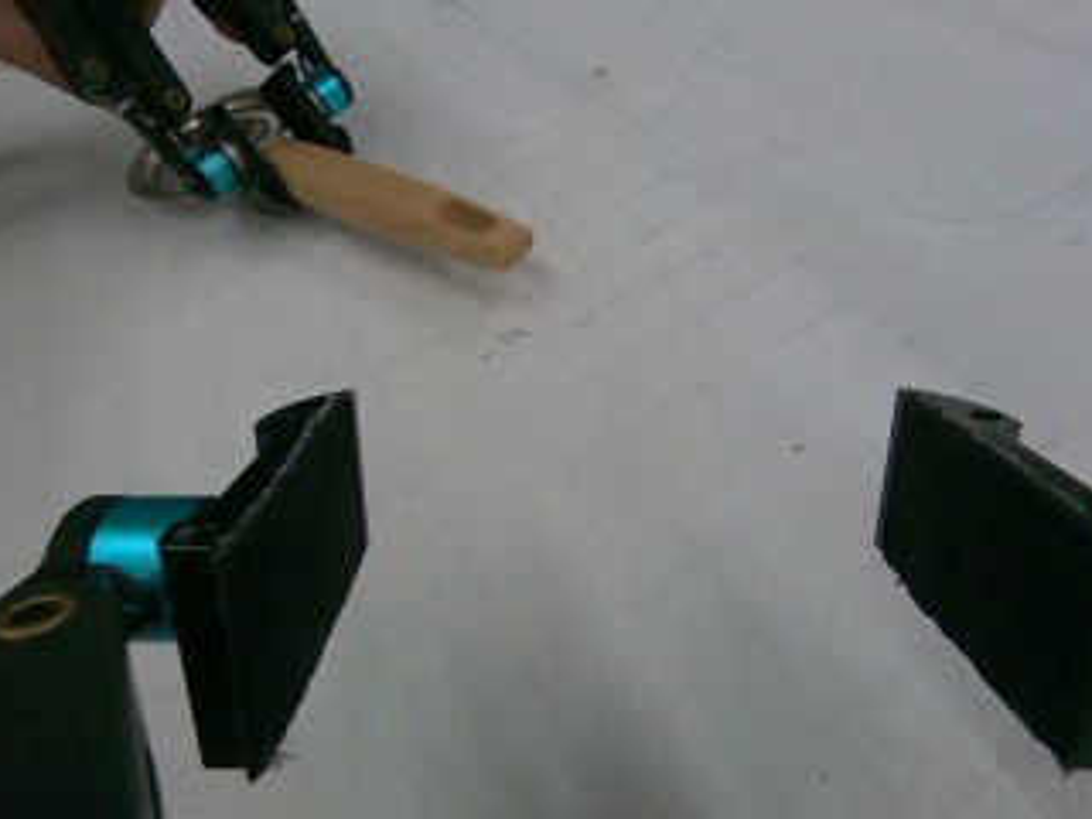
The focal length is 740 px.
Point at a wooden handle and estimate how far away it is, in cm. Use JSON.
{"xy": [356, 192], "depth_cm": 23.8}
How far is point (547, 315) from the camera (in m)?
0.21
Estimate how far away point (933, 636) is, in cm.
13.7
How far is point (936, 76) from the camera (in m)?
0.25
